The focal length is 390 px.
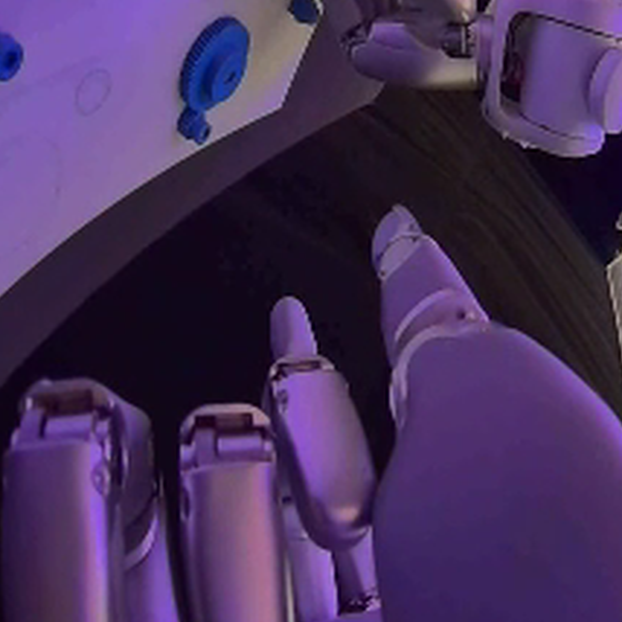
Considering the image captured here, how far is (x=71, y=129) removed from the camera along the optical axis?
0.208 metres

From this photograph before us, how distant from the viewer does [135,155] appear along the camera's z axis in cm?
28.2

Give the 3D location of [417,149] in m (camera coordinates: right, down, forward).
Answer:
(0.399, -0.520, 1.480)

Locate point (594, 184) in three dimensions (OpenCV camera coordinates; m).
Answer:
(2.028, -0.829, 2.356)

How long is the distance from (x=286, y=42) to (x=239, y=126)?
0.276ft

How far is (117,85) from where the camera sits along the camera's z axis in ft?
0.723

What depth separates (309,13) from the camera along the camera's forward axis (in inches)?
12.36

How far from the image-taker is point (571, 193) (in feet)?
8.091

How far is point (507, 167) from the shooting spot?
2.076 metres

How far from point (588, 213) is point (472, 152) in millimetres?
1408

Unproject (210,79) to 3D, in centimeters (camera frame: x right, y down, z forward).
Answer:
(-7.7, -13.5, 27.3)

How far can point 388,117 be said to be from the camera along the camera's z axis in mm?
1453

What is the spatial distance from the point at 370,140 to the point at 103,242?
3.677ft

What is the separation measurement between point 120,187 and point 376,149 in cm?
112.5

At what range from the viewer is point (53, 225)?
0.793ft

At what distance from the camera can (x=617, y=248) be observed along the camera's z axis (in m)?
2.413
